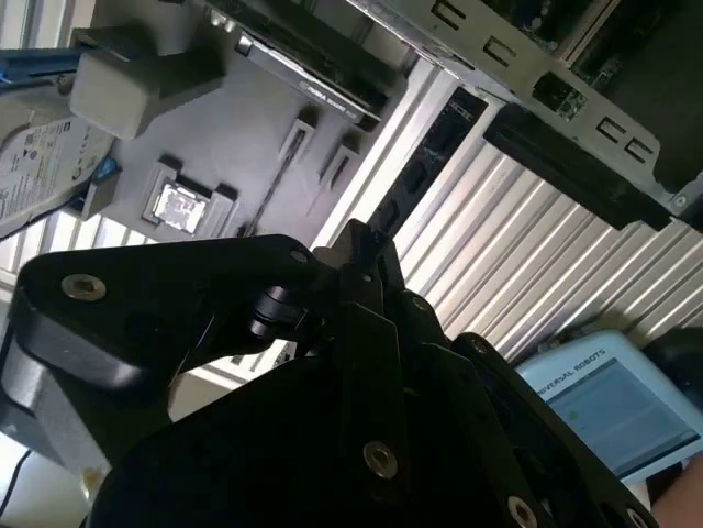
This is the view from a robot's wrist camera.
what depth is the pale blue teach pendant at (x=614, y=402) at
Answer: approx. 42.6 centimetres
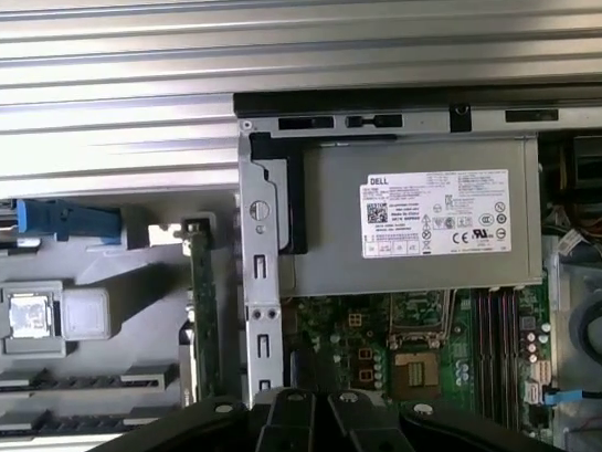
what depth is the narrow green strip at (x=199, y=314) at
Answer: approx. 29.9 centimetres
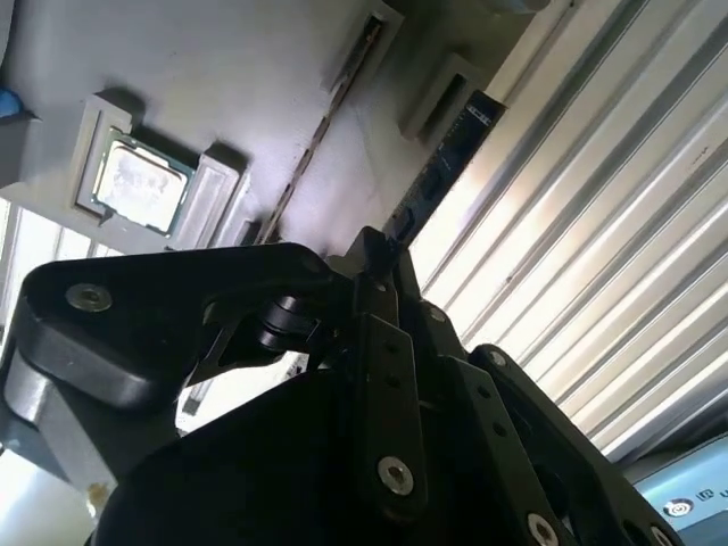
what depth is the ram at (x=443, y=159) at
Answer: approx. 13.1 centimetres
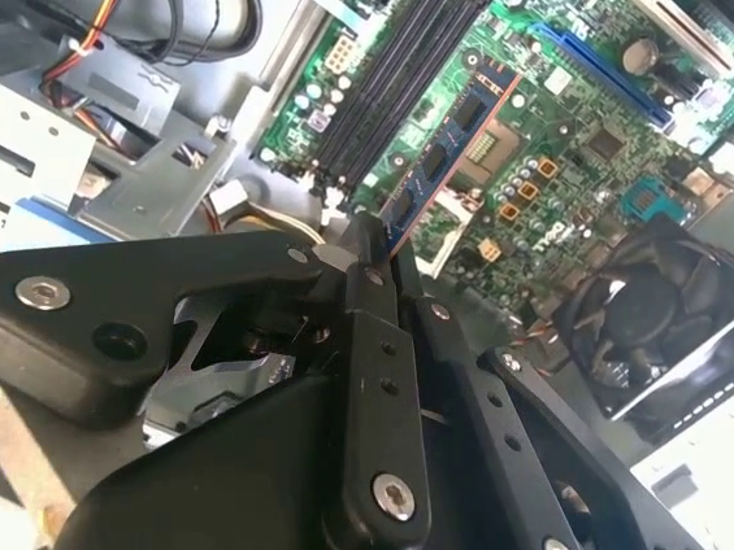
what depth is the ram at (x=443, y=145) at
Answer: approx. 14.0 centimetres
